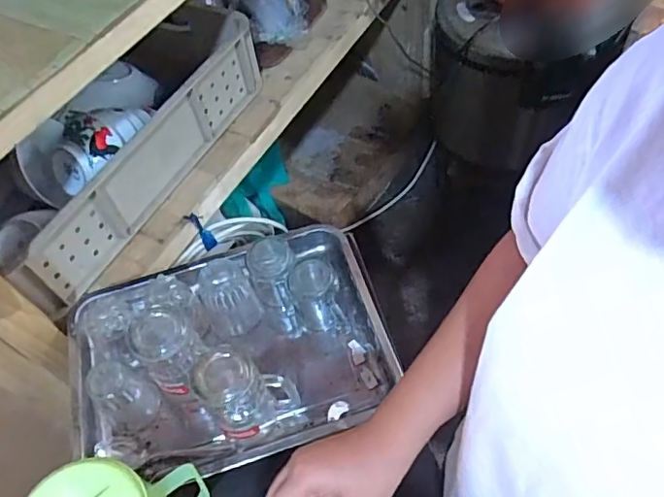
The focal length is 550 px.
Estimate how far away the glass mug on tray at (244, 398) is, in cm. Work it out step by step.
Edge pixels: (209, 349), (269, 430)
True span ≈ 11.4 cm
Span in pixels = √((269 − 209)² + (430 − 349)²) = 101 px
Distance = focal length × true span / span in pixels = 550 × 11.4 / 101 = 62.1 cm
